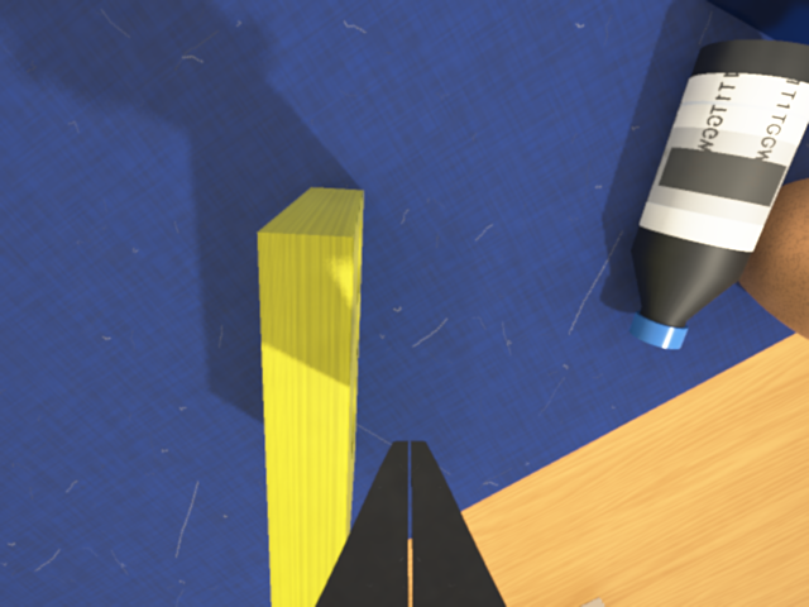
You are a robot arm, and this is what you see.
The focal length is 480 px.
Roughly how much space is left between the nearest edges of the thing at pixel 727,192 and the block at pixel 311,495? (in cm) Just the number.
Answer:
16.1
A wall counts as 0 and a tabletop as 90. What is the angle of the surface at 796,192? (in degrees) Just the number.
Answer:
12
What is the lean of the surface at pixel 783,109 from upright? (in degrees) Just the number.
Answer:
88
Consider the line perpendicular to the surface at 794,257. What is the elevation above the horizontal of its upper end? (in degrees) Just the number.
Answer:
4
